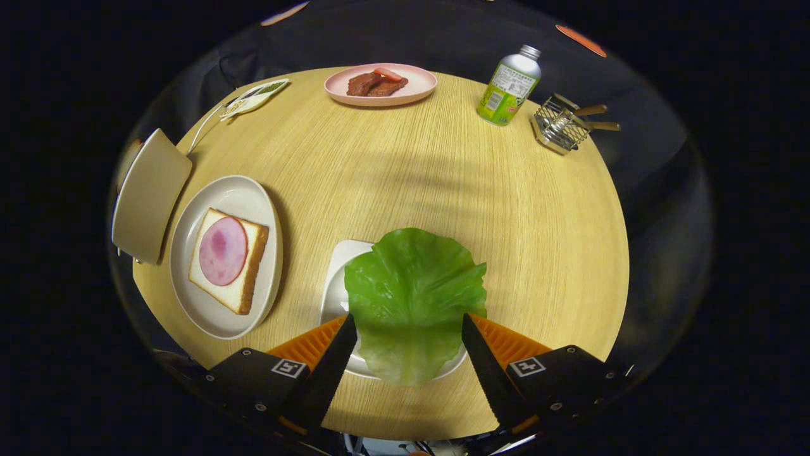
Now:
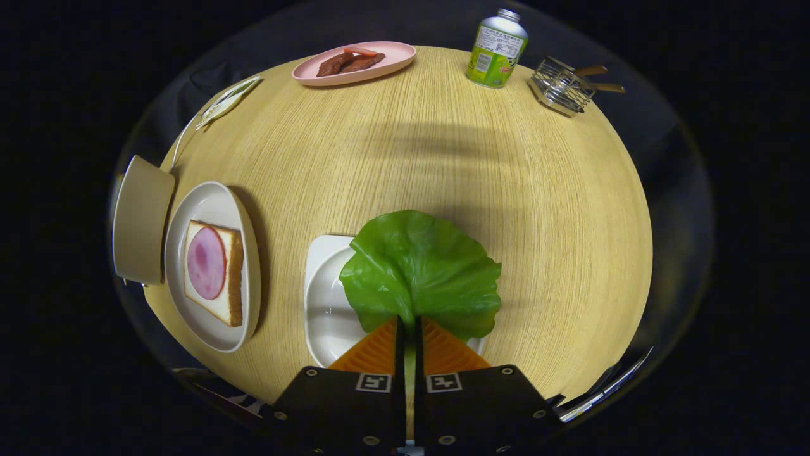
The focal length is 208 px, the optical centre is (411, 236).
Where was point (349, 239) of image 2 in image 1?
[368, 246]
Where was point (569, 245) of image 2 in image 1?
[546, 266]
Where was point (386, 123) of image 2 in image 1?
[406, 151]
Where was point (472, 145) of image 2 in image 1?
[474, 179]
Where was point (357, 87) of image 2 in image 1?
[382, 111]
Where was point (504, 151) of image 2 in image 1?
[499, 186]
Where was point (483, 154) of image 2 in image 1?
[482, 187]
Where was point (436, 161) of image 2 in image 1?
[444, 190]
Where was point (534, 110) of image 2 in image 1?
[530, 148]
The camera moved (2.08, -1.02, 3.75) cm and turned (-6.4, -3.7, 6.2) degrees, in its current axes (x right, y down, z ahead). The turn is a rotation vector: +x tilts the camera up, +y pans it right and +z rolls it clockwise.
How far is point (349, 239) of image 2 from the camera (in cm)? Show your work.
Match in image 1: (368, 246)
Lens distortion: small
With the camera's turn undone = (368, 246) rotated by (6.4, 3.7, -6.2) degrees = (382, 227)
Shift in x = 382 − 349 = 33 px
Pixels from centre = 382 − 411 = -29 px
Depth = (focal length × move right − pixels from centre × move ahead) ÷ shift = (208 × 2.08 − (-29) × 3.75) ÷ 33 = (432.64 − (-108.75)) ÷ 33 = 541.39 ÷ 33 = 16.4 cm
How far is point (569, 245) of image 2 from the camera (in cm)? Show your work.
Match in image 1: (546, 266)
Lens distortion: too large to triangulate
Depth ≈ 15.9 cm
